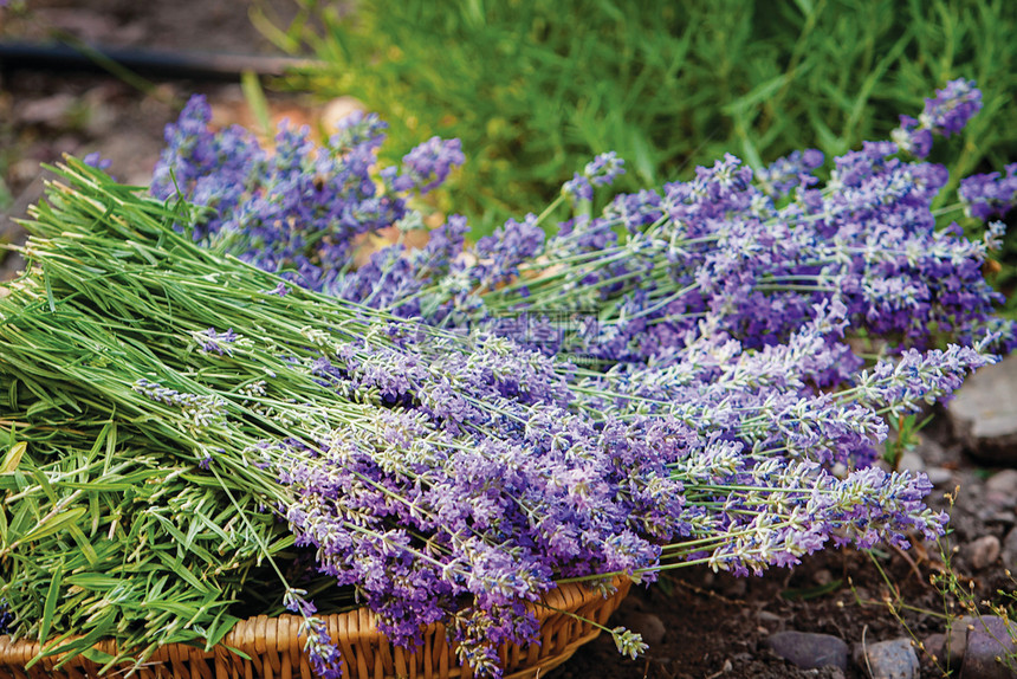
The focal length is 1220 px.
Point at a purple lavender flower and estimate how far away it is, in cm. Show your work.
Position in the image: (939, 117)
Edges: (900, 148), (976, 88)
Apparent span = √((976 - 900)² + (148 - 88)²) = 97 px
Real span ≈ 5.3 cm
Depth = focal length · real span / apparent span = 1220 · 5.3 / 97 = 66.7 cm
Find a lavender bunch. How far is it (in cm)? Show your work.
Position in the image: (720, 256)
Edges: (342, 293), (999, 227)
Apparent span = √((999 - 342)² + (293 - 227)²) = 660 px
Real span ≈ 35.7 cm
Depth = focal length · real span / apparent span = 1220 · 35.7 / 660 = 66.0 cm
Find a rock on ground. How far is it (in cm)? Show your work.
Position in the image: (810, 650)
Edges: (766, 641), (847, 655)
Apparent span = √((847 - 766)² + (655 - 641)²) = 82 px
Real span ≈ 4.2 cm
Depth = focal length · real span / apparent span = 1220 · 4.2 / 82 = 62.5 cm
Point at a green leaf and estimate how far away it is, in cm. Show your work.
Position in the image: (51, 603)
Edges: (40, 642), (62, 560)
Apparent span = √((62 - 40)² + (642 - 560)²) = 85 px
Real span ≈ 3.7 cm
Depth = focal length · real span / apparent span = 1220 · 3.7 / 85 = 53.1 cm
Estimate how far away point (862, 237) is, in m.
0.656
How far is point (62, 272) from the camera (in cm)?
58.4
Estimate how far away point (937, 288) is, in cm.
64.7
